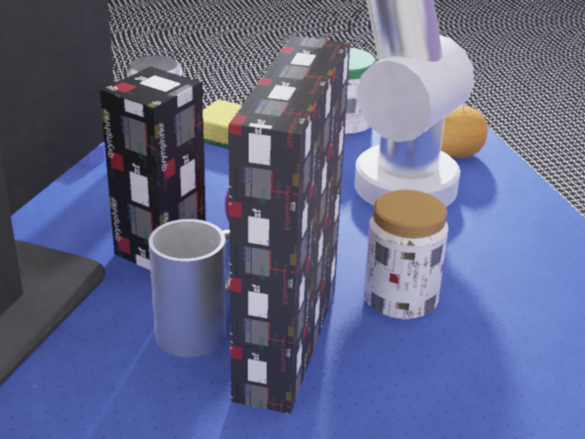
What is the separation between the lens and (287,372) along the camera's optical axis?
2.537 feet

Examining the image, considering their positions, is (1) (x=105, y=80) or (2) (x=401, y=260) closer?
(2) (x=401, y=260)

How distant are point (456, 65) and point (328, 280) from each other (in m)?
0.31

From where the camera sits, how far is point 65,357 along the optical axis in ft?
2.79

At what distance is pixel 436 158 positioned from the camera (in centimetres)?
108.5

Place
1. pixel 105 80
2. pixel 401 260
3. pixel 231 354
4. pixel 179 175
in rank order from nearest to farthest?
pixel 231 354, pixel 401 260, pixel 179 175, pixel 105 80

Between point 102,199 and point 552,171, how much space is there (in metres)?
1.73

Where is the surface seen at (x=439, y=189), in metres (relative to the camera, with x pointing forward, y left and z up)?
(1.071, -0.169, 0.035)

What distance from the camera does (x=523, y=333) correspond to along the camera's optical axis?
90.2 centimetres

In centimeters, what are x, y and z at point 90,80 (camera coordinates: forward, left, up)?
(99.8, 21.9, 15.0)

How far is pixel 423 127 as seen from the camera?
1016 mm

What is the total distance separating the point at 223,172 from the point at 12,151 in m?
0.32

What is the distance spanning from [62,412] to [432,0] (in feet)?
1.89

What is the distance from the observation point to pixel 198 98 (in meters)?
0.92

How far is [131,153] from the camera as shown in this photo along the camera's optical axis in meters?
0.91

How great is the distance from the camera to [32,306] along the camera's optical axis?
89.9 centimetres

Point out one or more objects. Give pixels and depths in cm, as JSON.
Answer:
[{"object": "mug", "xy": [189, 287], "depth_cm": 81.5}, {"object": "box", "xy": [285, 218], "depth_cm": 69.5}, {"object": "jar", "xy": [405, 253], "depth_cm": 86.7}]
